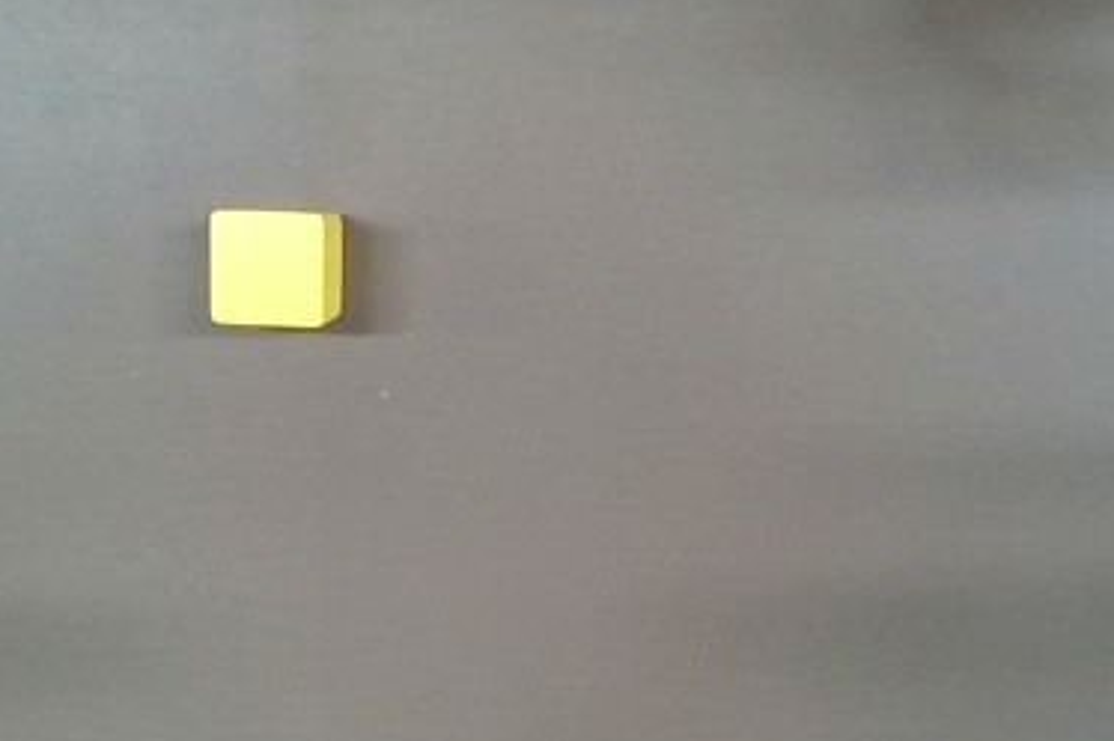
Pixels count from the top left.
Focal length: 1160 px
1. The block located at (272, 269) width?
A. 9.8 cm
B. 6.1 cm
B.
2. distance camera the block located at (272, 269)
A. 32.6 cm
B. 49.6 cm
B.
